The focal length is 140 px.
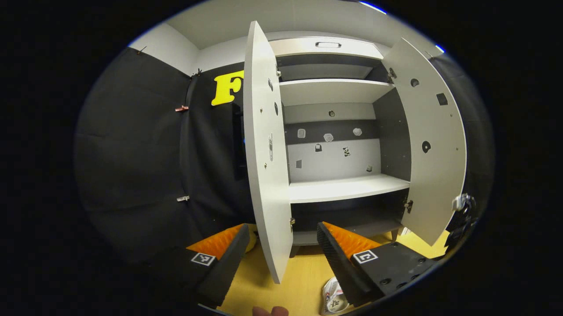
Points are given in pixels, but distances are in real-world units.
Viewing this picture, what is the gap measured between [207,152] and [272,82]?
29.47 inches

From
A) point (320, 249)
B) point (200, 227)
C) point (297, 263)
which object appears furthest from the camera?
point (200, 227)

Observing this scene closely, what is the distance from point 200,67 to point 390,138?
1594 mm

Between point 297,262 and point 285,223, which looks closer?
point 285,223

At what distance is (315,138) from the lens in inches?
26.14

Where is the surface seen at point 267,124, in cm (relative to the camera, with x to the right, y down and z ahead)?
(-2.4, -6.9, 24.2)

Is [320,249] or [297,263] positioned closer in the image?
[297,263]

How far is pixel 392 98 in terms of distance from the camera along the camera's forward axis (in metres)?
0.399

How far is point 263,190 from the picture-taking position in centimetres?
19.5

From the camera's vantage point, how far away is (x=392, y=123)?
1.491 ft

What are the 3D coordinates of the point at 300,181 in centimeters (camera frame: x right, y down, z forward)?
(9.4, 12.4, 66.3)

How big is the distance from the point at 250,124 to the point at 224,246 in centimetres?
16.1

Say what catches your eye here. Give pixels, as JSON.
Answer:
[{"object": "white shoe", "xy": [333, 298]}]

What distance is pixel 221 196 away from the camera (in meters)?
0.883

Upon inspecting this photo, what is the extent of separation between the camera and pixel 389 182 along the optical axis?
0.434 m

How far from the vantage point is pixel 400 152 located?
0.431m

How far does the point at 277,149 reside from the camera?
0.305 m

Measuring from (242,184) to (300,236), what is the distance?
0.575 metres
